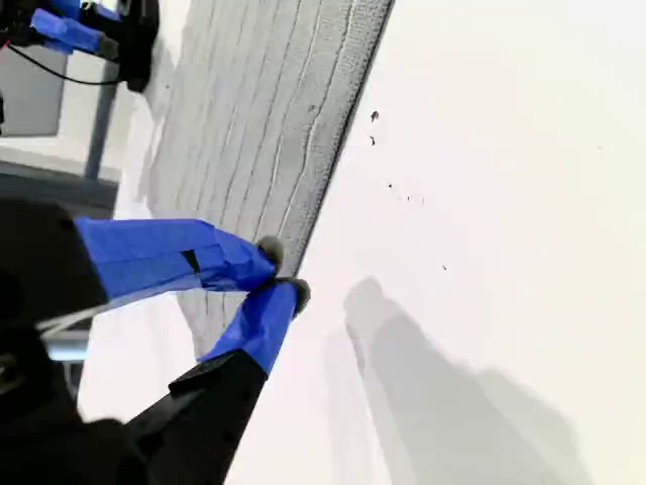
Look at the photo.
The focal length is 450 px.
- which farther point (360, 458) or point (283, 85): Point (283, 85).
- nearest pick (point (544, 448), point (369, 245)): Point (544, 448).
- larger camera distance point (520, 188) or point (381, 163): Point (381, 163).
- 3D dist point (283, 85) to point (520, 188): 14.3 cm.
